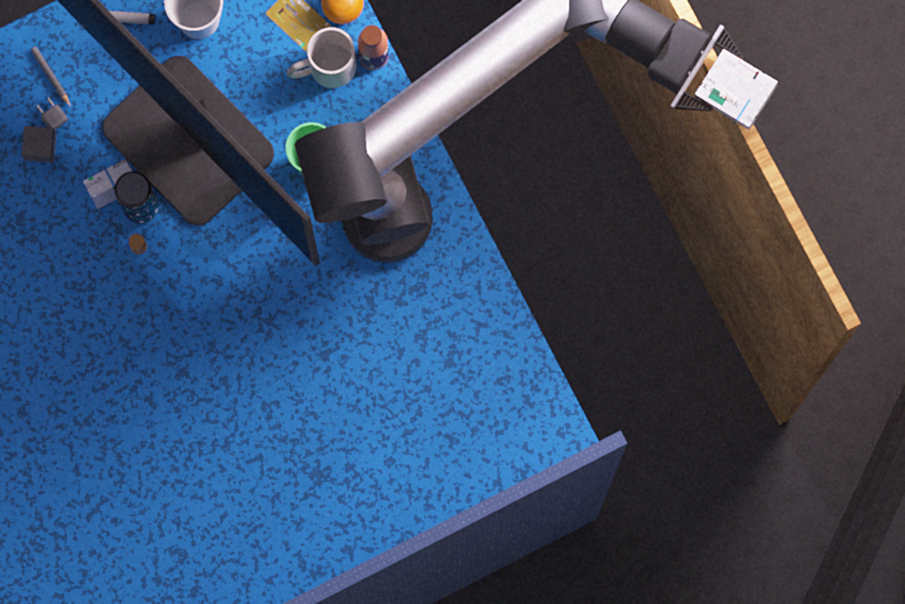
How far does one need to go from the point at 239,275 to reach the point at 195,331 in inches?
4.16

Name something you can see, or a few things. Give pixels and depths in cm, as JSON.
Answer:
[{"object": "cup", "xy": [195, 16], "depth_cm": 514.1}, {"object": "cube", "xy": [39, 143], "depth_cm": 506.9}]

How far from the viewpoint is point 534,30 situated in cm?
478.0

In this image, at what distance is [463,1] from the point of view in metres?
5.947

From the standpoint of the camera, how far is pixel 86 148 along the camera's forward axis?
201.28 inches

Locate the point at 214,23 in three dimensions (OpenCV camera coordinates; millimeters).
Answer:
(-347, -406, 5052)

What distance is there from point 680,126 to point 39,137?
0.991 meters

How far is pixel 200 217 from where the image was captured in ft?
16.685

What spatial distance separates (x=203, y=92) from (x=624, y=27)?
2.250 feet

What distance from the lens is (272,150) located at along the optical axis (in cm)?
510.2

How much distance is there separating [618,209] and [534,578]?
2.113ft

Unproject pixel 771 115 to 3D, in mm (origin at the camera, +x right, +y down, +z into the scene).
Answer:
(545, -318, 5914)

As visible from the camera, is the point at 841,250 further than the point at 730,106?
Yes

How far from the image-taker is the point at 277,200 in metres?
4.718

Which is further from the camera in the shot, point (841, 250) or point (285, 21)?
point (841, 250)

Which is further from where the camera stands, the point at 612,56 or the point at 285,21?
the point at 612,56

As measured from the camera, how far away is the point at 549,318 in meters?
5.857

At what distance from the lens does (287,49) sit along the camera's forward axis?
5.137m
